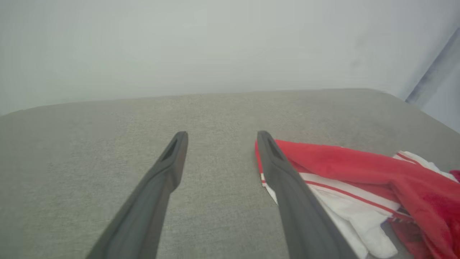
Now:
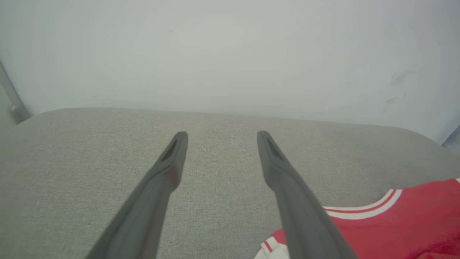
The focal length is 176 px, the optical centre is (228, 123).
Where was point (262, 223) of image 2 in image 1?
[231, 190]
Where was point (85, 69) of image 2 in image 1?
[37, 65]
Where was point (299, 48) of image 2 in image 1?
[262, 18]
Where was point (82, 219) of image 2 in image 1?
[49, 215]
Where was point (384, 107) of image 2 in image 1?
[350, 70]
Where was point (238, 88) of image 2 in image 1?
[206, 67]
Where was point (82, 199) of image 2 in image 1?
[46, 196]
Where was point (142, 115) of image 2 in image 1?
[105, 105]
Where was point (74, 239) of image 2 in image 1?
[43, 234]
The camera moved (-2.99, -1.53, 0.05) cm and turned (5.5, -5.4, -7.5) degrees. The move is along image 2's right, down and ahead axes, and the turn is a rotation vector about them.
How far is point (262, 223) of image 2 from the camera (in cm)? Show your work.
In image 1: (231, 190)
Lens distortion: small
Corrected for the turn = (231, 190) rotated by (-5.5, 5.4, 7.5) degrees = (238, 211)
Shift in x = 238 - 262 = -24 px
Pixels from centre = 238 - 228 = 10 px
Depth = (focal length * move right - pixels from centre * move ahead) / shift = (176 * (-2.99) - 10 * 0.05) / (-24) = (-526.24 - 0.5) / (-24) = -526.74 / (-24) = 21.9 cm
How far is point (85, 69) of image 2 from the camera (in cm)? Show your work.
In image 1: (37, 65)
Lens distortion: too large to triangulate
Depth ≈ 55.6 cm
